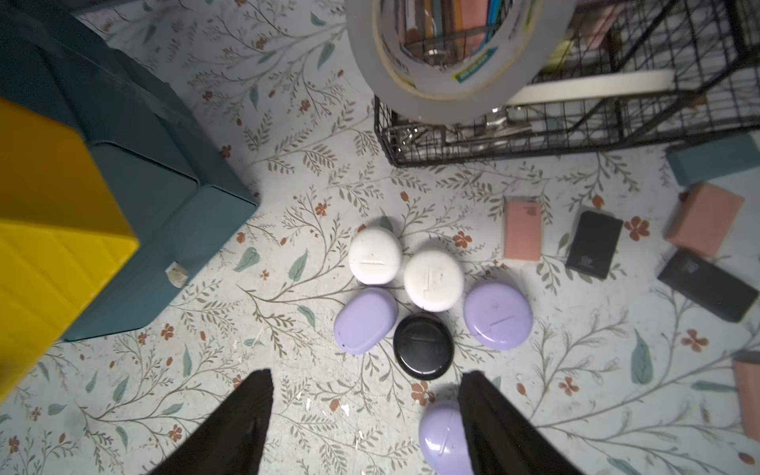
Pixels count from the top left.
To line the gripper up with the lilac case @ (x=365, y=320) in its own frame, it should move 4 mm left and 70 mm down.
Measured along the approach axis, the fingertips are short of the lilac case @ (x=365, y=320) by 103 mm.
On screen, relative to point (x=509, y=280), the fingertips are lower.
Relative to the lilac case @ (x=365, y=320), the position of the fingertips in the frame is lower.
